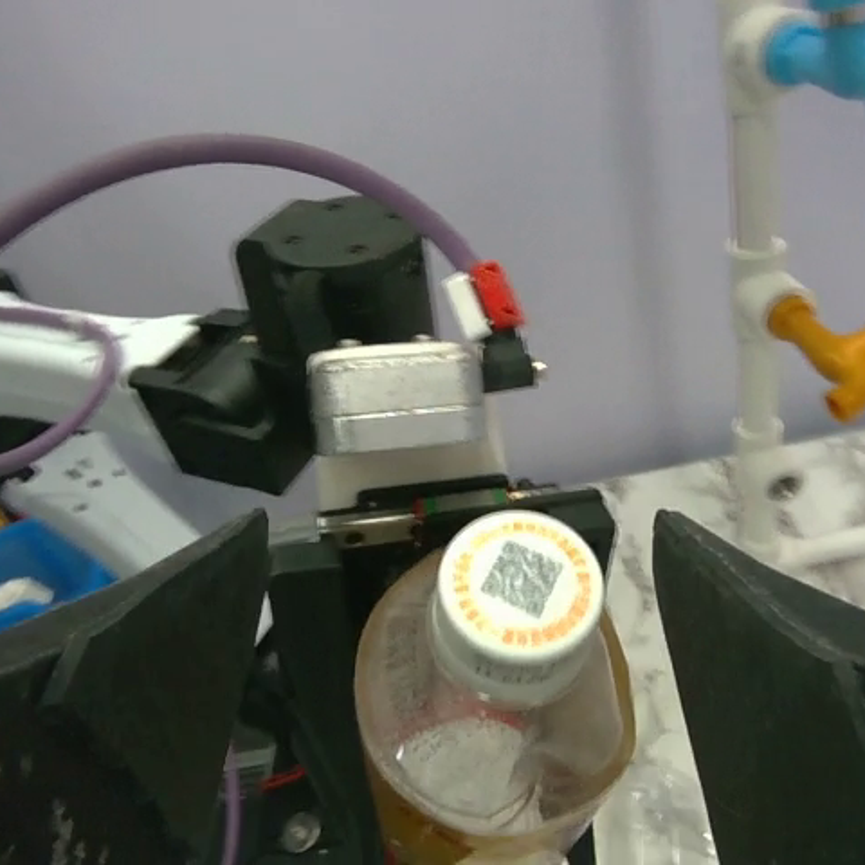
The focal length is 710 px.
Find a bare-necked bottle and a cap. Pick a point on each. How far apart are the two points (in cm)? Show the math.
Bare-necked bottle: at (494, 701), depth: about 12.7 cm
Cap: at (518, 602), depth: about 11.8 cm
Gap across the image: about 2.0 cm
Depth gap = 12.7 - 11.8 = 0.9 cm
Distance = sqrt(gap across the image^2 + depth gap^2) = sqrt(2.0^2 + 0.9^2) = 2.2 cm
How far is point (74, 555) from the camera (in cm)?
79.7
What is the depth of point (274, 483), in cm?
30.8
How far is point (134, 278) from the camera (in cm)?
64.9
